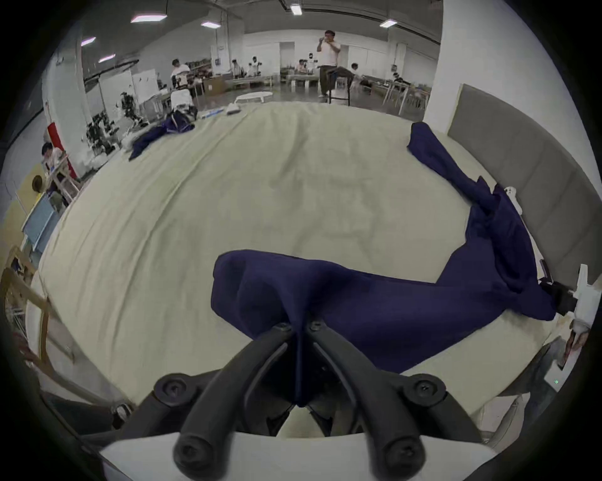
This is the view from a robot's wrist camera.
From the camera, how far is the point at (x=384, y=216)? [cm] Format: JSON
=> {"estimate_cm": 25.1}
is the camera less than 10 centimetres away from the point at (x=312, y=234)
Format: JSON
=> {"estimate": false}
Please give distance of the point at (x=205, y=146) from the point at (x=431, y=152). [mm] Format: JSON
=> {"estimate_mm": 611}
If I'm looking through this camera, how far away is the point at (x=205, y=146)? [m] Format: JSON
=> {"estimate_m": 0.395}
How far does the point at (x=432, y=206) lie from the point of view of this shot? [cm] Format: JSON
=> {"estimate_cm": 27.5}
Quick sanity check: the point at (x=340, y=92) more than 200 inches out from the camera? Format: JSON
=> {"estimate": false}
